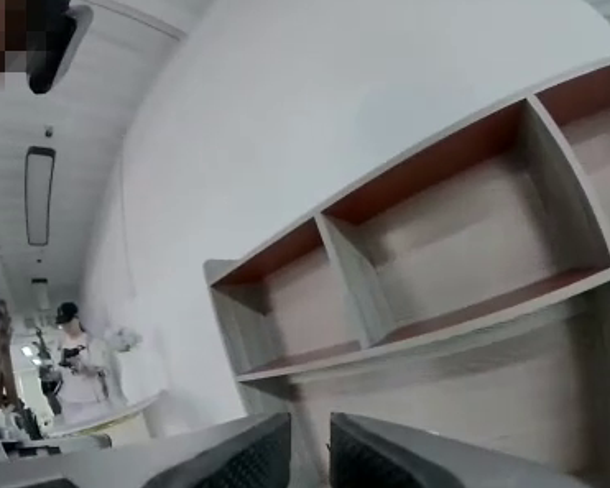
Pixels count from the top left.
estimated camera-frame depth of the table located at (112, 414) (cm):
52.3
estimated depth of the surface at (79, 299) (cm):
291.1
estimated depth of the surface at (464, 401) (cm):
32.7
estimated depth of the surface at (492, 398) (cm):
30.1
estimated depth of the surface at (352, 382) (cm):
45.4
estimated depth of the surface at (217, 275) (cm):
50.6
